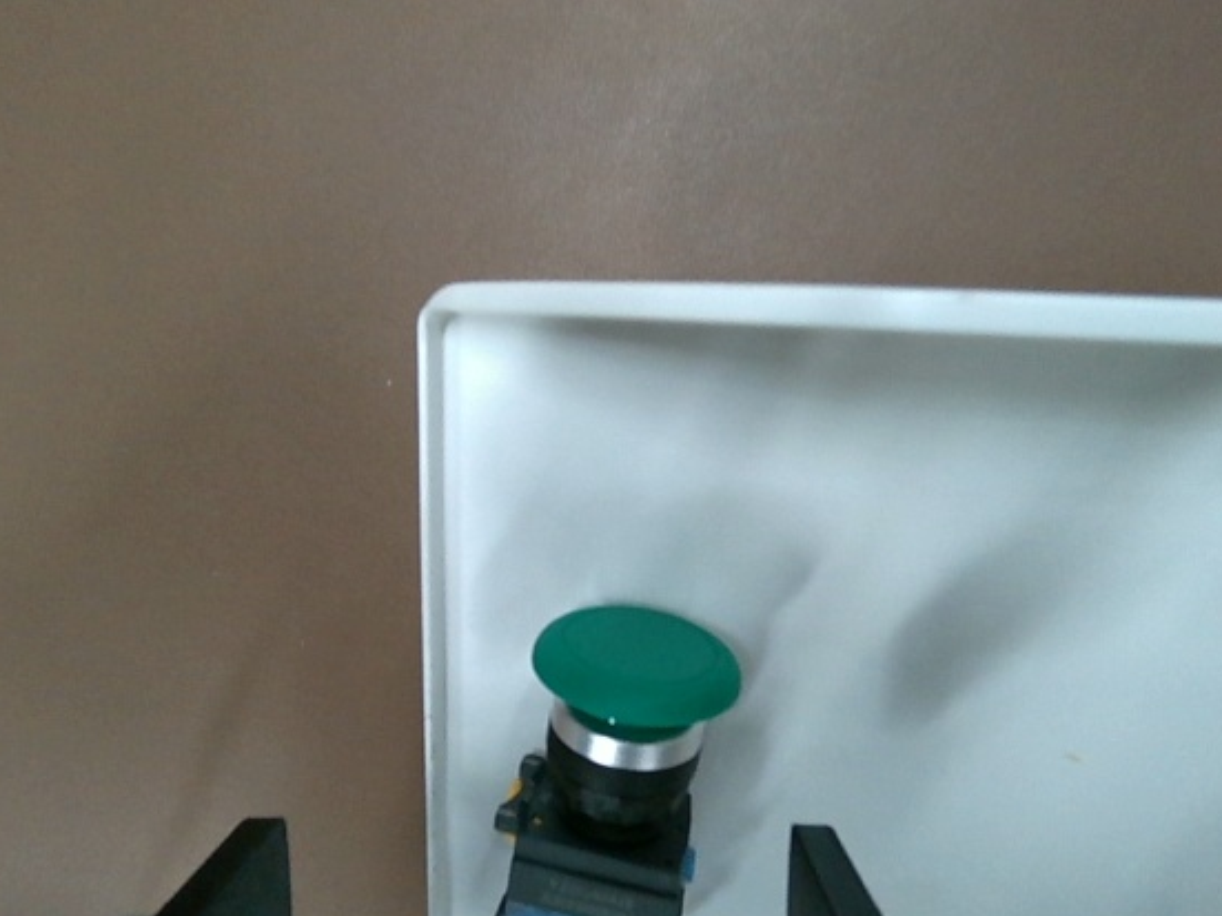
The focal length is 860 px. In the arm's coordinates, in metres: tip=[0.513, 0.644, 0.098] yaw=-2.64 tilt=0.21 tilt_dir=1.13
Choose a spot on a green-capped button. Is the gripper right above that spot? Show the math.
Green-capped button: at (633, 668)
Going straight down, the gripper lands at: (568, 785)
Error right in the picture ≈ 0.012 m
Error up in the picture ≈ 0.020 m
Picture right, in the arm's axes = (cos(yaw), sin(yaw)) = (cos(-2.64), sin(-2.64)) = (-0.877, -0.481)
Picture up, in the arm's axes = (-sin(yaw), cos(yaw)) = (0.481, -0.877)
Move = error right · picture right + error up · picture up = 0.012 · (-0.877, -0.481) + 0.020 · (0.481, -0.877) = (-0.001, -0.023) m
Goal = tip + move = (0.513, 0.644) + (-0.001, -0.023) = (0.512, 0.621) m
Length of the move = √((-0.001)² + (-0.023)²) = 0.023 m
Lined up (within 0.02 m)? 0.023 ≥ 0.02, so no
